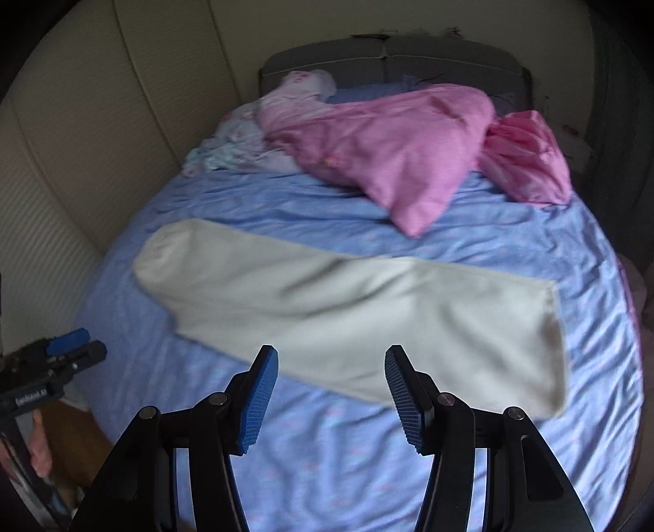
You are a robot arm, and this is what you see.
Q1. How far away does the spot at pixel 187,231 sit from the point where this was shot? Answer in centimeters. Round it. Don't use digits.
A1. fifty-six centimetres

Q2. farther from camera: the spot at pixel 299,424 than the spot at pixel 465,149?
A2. no

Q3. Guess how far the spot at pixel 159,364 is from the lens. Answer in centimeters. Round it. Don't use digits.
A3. forty-one centimetres

